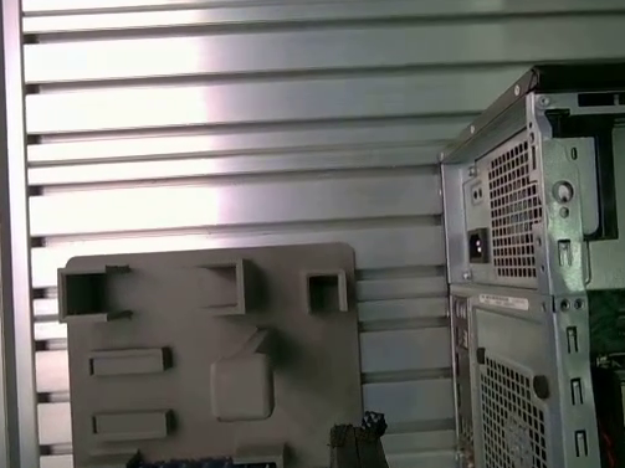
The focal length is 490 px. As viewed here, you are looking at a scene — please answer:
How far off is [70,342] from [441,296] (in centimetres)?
28.5

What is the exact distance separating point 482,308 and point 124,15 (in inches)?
13.65

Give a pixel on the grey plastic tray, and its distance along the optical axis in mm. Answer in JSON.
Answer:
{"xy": [302, 360], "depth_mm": 368}

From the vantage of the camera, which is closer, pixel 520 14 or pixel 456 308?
pixel 456 308

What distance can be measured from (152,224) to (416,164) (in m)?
0.21

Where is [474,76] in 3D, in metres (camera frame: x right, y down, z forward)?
(0.128, -0.125, 0.389)

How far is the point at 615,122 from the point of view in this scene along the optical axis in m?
0.22

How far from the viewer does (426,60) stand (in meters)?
0.39

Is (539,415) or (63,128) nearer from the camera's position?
(539,415)

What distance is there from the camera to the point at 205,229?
1.256 ft

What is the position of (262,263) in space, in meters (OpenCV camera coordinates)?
(-0.038, 0.023, 0.375)

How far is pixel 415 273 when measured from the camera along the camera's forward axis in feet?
1.24

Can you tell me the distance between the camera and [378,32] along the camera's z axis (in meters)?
0.39

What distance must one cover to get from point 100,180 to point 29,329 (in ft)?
0.41

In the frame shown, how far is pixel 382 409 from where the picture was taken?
371mm

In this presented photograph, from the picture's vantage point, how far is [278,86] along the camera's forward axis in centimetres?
39.0

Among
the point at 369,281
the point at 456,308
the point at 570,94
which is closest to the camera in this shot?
the point at 570,94

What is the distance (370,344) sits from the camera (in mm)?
375
